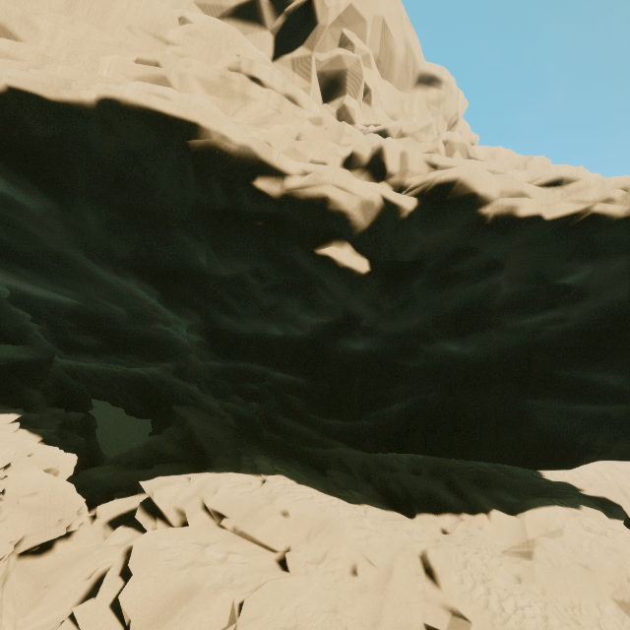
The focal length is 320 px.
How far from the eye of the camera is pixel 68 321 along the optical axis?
1146 centimetres

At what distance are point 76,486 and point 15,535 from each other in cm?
558

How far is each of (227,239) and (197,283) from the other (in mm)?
2027

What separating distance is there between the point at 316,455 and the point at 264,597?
8.65 meters

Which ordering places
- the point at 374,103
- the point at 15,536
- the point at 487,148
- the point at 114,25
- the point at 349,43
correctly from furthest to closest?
the point at 374,103 > the point at 349,43 > the point at 487,148 > the point at 114,25 > the point at 15,536

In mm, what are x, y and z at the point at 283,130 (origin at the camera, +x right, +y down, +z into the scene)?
(-889, -5292, 9031)

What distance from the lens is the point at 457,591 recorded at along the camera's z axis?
5852mm

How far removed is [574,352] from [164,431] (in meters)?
14.5

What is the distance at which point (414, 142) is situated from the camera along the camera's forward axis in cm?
1148

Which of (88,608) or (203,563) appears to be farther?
(203,563)

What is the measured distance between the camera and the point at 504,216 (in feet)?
21.5

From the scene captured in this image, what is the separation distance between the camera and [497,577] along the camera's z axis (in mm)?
6457

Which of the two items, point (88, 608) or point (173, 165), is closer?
point (88, 608)

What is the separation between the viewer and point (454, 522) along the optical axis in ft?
32.4

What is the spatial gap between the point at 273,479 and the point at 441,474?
7.13 m

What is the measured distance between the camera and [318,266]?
7035mm

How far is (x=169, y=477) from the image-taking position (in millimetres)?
8172

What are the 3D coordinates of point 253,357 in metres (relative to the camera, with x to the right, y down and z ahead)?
(-1.87, 1.30, 9.55)

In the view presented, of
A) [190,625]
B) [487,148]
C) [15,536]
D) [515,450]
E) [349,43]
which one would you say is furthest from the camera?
[349,43]

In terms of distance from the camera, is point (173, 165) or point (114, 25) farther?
point (114, 25)

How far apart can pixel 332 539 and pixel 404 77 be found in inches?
1126

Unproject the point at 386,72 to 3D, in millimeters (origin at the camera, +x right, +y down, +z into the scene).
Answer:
(4988, -16959, 22016)

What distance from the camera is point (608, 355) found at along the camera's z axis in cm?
845
